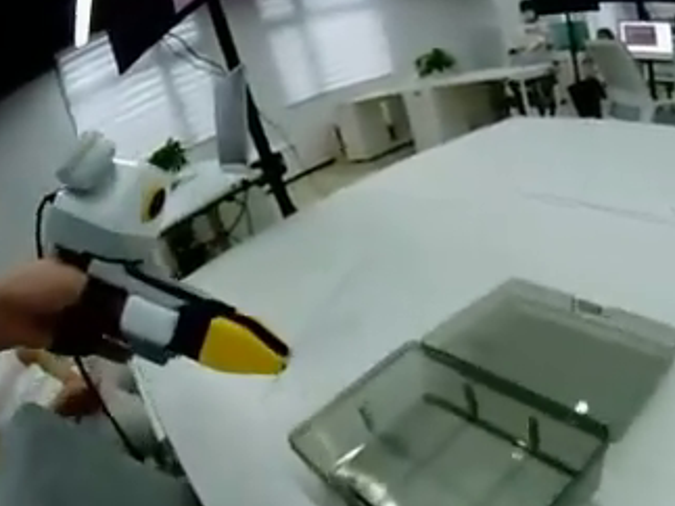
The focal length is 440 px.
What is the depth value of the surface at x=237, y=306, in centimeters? It's roughly 61.2 cm from the lens.
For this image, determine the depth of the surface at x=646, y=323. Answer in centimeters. I'd say 25.7 cm.
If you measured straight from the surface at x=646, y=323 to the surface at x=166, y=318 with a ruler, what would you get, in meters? Approximately 0.316 m.
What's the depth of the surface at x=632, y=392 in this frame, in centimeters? Estimated at 21.4 cm.
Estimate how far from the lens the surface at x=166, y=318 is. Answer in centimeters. Roughly 23.5 cm.
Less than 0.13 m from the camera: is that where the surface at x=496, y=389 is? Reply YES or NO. NO.
